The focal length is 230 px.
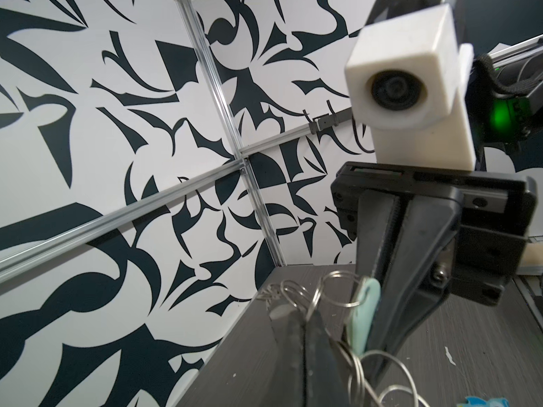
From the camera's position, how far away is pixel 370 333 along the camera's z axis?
3.48 inches

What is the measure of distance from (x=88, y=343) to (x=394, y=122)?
642mm

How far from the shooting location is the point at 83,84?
545mm

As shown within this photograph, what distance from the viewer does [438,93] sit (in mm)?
65

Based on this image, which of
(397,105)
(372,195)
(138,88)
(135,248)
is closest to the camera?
(397,105)

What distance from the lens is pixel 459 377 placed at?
1.175 feet

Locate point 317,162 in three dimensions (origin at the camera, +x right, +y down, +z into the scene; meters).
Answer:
(0.159, -0.130, 0.758)

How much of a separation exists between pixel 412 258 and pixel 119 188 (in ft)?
2.07

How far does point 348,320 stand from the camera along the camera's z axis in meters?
0.09

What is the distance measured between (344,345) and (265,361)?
0.56 meters

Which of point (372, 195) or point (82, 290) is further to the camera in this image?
point (82, 290)

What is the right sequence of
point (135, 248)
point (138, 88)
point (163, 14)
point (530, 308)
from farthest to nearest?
1. point (163, 14)
2. point (138, 88)
3. point (135, 248)
4. point (530, 308)

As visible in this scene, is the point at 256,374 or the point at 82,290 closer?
the point at 82,290

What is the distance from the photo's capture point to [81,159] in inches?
20.78

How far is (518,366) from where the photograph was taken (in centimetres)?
33.0

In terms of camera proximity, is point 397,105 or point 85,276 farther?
point 85,276

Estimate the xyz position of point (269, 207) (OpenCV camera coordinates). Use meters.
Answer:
(-0.001, 0.014, 0.935)

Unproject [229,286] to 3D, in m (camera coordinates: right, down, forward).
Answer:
(-0.131, 0.252, 0.790)

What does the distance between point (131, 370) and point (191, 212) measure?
358mm

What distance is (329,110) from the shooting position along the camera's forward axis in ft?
2.22

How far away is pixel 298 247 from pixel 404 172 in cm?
83.0

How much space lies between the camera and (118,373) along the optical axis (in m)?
0.53

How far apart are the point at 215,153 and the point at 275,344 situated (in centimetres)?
57.7
